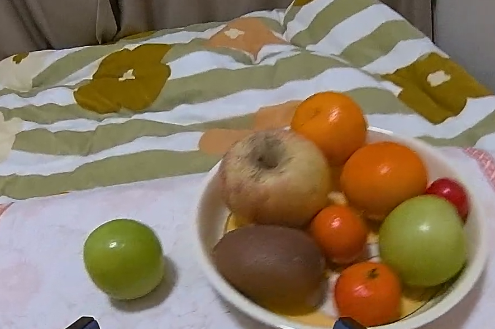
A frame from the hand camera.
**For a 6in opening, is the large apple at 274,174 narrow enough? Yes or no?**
Yes

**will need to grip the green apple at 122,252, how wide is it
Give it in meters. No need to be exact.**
0.05m

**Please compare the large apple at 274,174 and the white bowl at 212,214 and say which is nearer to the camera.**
The large apple

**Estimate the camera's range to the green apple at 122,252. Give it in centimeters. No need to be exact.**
25cm

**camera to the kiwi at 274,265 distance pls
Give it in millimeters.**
228mm

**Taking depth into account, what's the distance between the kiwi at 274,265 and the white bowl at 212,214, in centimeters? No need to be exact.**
8cm

